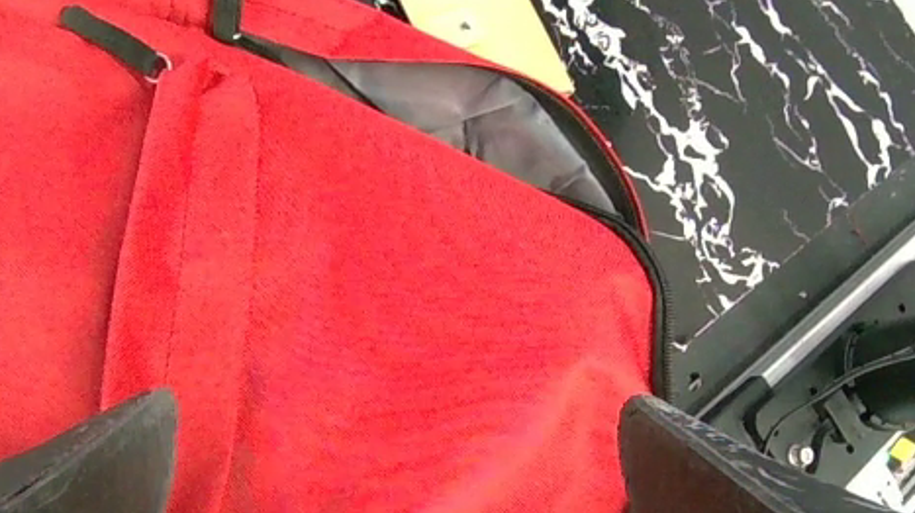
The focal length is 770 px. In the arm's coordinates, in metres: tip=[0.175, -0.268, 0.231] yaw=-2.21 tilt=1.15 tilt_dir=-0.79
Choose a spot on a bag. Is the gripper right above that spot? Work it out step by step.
Bag: pixel (98, 163)
Going straight down, the gripper lands at: (272, 457)
Error right in the image ≈ -0.072 m
Error up in the image ≈ 0.114 m
Image right, in the arm's axes = (cos(yaw), sin(yaw)) = (cos(-2.21), sin(-2.21)) = (-0.597, -0.803)
Image up, in the arm's axes = (-sin(yaw), cos(yaw)) = (0.803, -0.597)
Move = error right × image right + error up × image up = -0.072 × (-0.597, -0.803) + 0.114 × (0.803, -0.597) = (0.135, -0.010) m
Goal = tip + move = (0.175, -0.268) + (0.135, -0.010) = (0.310, -0.278) m
Distance to move = √(0.135² + (-0.010)²) = 0.135 m
Lined up (within 0.02 m)? 0.135 ≥ 0.02, so no
